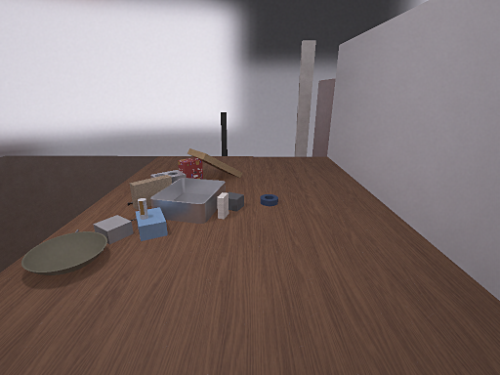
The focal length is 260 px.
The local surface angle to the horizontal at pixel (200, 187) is 90°.
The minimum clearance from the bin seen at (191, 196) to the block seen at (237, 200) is 13 mm.
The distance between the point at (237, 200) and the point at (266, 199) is 105 mm.
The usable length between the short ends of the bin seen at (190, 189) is 197 mm.
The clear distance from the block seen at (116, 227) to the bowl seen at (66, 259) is 11 mm.
